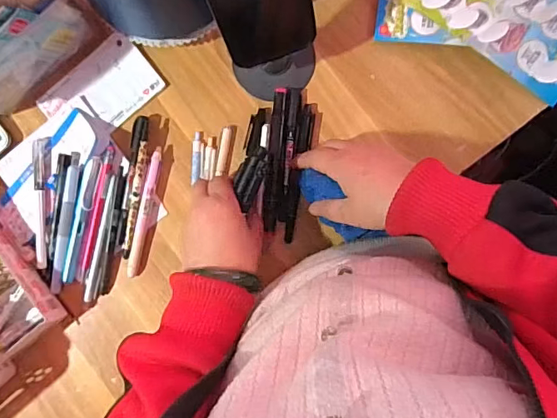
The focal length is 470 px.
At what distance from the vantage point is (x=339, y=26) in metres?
0.501

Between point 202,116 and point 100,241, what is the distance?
0.567ft

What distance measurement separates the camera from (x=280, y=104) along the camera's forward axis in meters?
0.494

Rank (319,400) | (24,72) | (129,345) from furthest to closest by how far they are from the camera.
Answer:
(24,72) → (129,345) → (319,400)

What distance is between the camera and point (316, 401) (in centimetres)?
23.3

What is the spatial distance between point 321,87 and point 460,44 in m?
0.144

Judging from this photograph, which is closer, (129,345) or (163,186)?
(129,345)

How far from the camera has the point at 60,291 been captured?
514 millimetres

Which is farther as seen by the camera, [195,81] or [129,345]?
[195,81]

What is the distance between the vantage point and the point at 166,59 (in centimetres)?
51.7

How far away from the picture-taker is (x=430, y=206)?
0.346 metres

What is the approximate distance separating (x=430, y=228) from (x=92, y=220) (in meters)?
0.349

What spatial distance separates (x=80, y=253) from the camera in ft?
1.671

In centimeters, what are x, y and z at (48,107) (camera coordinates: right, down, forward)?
(-25.3, -11.1, 52.1)

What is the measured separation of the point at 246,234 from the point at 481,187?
0.206 meters

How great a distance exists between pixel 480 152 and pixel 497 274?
210 mm

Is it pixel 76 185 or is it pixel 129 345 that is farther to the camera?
pixel 76 185

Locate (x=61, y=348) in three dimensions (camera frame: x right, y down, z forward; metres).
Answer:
(-0.238, 0.153, 0.520)

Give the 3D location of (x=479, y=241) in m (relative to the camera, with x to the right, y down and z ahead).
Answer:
(0.138, 0.022, 0.325)

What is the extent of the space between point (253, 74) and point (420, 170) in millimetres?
228

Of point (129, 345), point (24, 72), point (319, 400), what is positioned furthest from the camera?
point (24, 72)

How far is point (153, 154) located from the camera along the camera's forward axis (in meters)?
0.501

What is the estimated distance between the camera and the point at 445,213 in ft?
1.117
